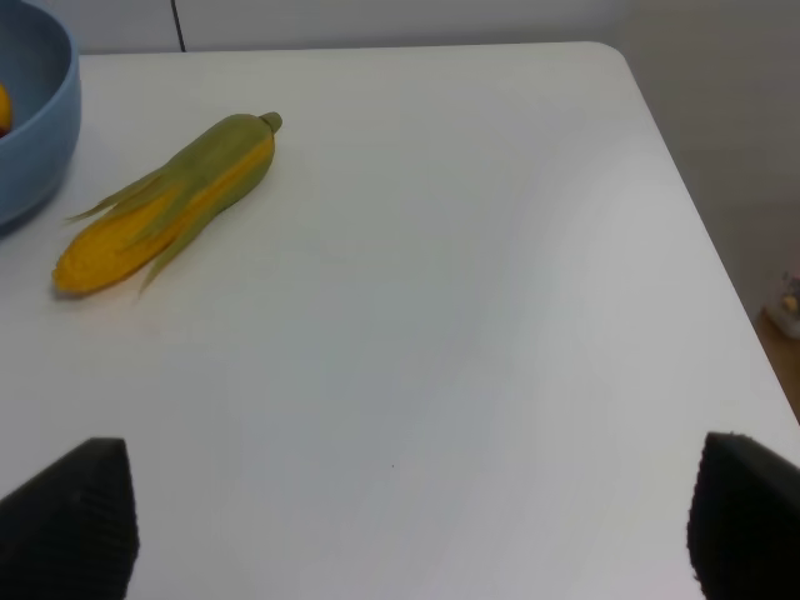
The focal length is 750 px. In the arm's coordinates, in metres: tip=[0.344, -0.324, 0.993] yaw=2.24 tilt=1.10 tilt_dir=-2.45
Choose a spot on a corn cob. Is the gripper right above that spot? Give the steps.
Corn cob: pixel (170, 199)
Going straight down, the gripper lands: below the image
Gap right in the image: about -0.159 m
Gap up in the image: about 0.312 m
Image right, in the arm's axes = (cos(yaw), sin(yaw)) = (cos(2.24), sin(2.24)) = (-0.620, 0.784)
Image up, in the arm's axes = (-sin(yaw), cos(yaw)) = (-0.784, -0.620)
Move = gap right * image right + gap up * image up = -0.159 * (-0.620, 0.784) + 0.312 * (-0.784, -0.620) = (-0.146, -0.318) m
Goal = tip + move = (0.344, -0.324) + (-0.146, -0.318) = (0.198, -0.642) m
Distance to move = sqrt((-0.146)^2 + (-0.318)^2) = 0.350 m
Lined up (within 0.02 m)? 0.350 >= 0.02, so no
